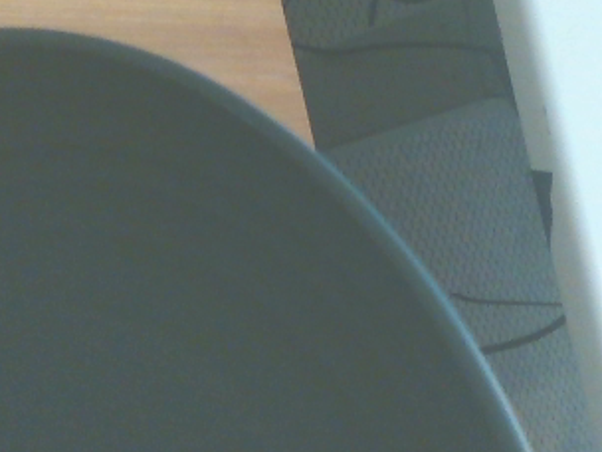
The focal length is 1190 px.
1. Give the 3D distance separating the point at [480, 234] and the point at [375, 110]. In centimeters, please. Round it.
Straight line: 69 cm.
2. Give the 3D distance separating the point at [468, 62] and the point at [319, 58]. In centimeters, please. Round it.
Straight line: 12 cm.
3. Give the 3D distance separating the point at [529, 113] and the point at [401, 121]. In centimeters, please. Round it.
Straight line: 24 cm.
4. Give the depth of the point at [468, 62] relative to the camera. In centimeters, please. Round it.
Maybe 75 cm.
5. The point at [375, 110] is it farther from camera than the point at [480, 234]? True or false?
false
